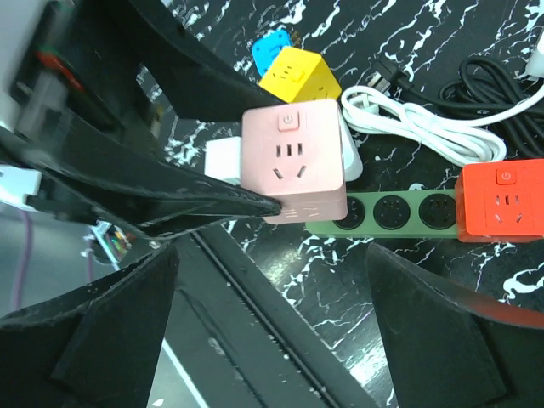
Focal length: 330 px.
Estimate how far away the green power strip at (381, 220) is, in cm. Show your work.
True size ≈ 4.8 cm
Edge pixels: (381, 192), (381, 237)
Apparent size = 237 - 192 = 45 px
Depth = focal length · true size / apparent size = 330 · 4.8 / 45 = 35.2 cm
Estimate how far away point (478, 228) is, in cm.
26.0
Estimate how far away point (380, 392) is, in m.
0.342
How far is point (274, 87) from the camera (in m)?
0.358
